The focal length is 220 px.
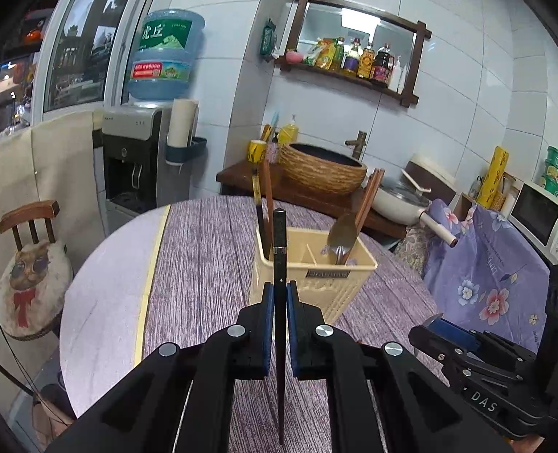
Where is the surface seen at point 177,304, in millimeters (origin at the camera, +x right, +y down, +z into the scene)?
(-156, 119, 303)

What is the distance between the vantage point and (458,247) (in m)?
0.675

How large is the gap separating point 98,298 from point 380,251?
66.1cm

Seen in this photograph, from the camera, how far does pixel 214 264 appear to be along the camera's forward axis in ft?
1.305

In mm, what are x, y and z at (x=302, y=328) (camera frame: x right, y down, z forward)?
(9, 41, 83)

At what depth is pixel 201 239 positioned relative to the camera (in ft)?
1.489

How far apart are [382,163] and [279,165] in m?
0.554

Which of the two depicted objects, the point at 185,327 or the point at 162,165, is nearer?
the point at 185,327

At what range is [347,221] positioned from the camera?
10.44 inches

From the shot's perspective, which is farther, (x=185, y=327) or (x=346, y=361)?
(x=185, y=327)

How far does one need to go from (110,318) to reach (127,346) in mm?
55

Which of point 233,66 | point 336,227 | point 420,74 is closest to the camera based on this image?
point 336,227

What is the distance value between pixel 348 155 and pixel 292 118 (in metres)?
0.349

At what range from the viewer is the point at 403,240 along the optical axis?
771mm

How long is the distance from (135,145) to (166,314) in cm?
62.8

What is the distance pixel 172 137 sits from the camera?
0.643 meters

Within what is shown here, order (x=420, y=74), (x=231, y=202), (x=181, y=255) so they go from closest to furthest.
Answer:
(x=181, y=255), (x=231, y=202), (x=420, y=74)

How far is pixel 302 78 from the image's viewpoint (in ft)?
3.197

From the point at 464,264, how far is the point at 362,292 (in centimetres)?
70.5

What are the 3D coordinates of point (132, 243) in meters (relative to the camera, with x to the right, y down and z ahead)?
(-0.299, 0.032, 0.384)

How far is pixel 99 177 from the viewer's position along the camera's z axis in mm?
704

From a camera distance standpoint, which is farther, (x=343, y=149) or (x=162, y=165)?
(x=343, y=149)

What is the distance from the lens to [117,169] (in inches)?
27.98
